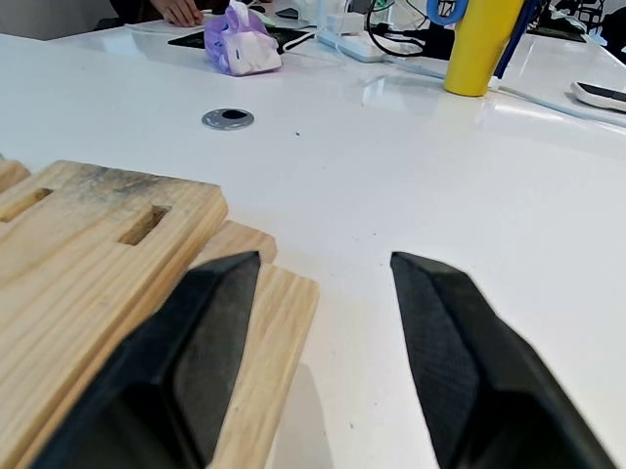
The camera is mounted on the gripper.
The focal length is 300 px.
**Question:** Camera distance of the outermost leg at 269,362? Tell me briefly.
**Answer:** Somewhere near 12.7 cm.

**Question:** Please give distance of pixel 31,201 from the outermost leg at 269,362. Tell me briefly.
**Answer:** The distance is about 19.7 cm.

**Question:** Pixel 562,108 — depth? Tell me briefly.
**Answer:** Maybe 43.0 cm.

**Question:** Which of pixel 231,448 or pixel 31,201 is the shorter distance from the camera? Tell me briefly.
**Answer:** Pixel 231,448 sits closer.

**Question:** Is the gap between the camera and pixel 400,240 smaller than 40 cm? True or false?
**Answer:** true

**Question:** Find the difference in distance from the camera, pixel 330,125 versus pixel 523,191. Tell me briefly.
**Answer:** About 8.3 cm.

